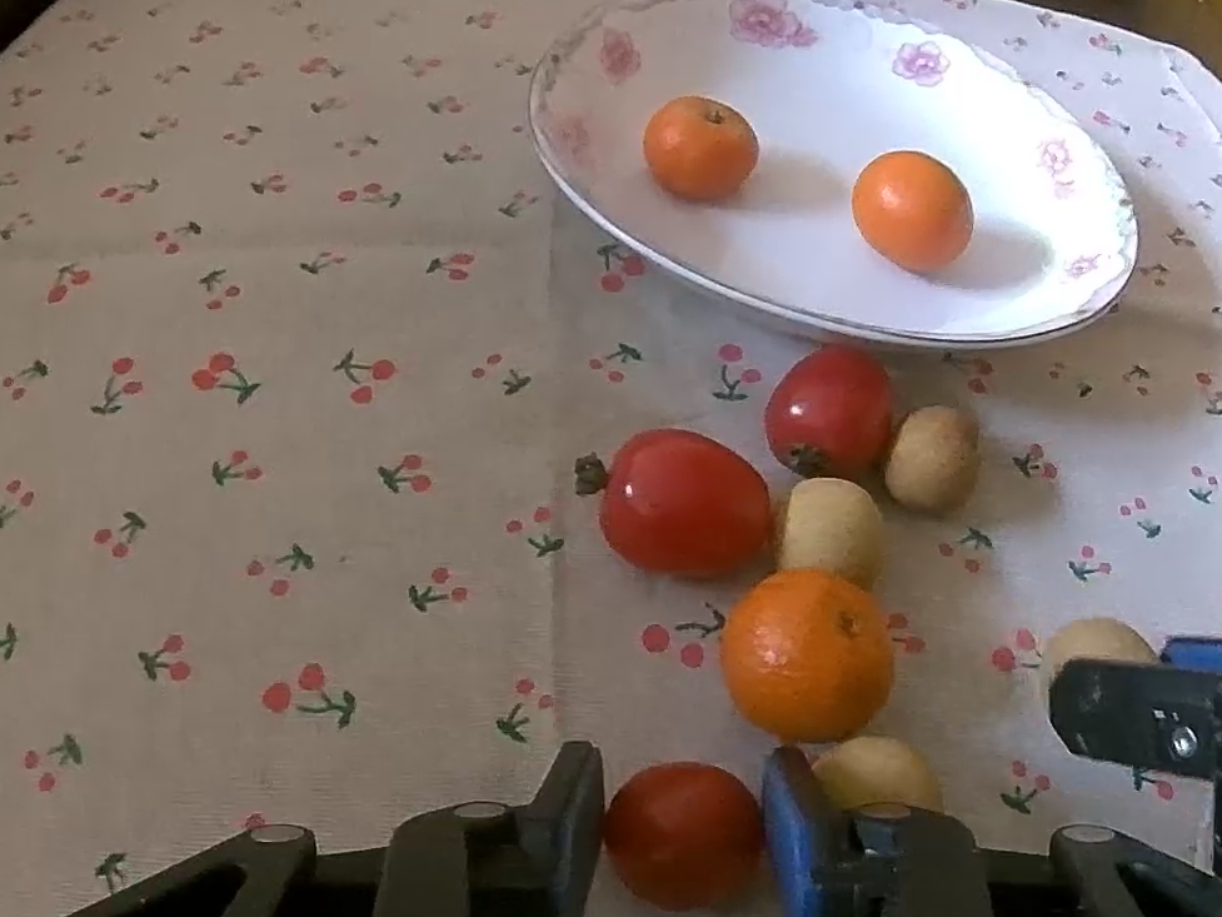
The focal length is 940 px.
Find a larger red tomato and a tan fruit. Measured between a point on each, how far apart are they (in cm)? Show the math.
Larger red tomato: at (684, 503), depth ≈ 18.7 cm
Tan fruit: at (932, 455), depth ≈ 20.7 cm
Difference across the image ≈ 5.7 cm
Depth difference = 20.7 - 18.7 = 2.0 cm
Total distance = sqrt(difference across the image^2 + depth difference^2) = sqrt(5.7^2 + 2.0^2) = 6.0 cm
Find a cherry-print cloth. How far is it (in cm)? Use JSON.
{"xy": [129, 458], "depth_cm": 19.3}
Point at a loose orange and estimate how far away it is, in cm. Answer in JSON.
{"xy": [803, 652], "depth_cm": 17.0}
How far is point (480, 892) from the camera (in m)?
0.099
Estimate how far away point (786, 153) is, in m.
0.279
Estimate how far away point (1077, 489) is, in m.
0.234
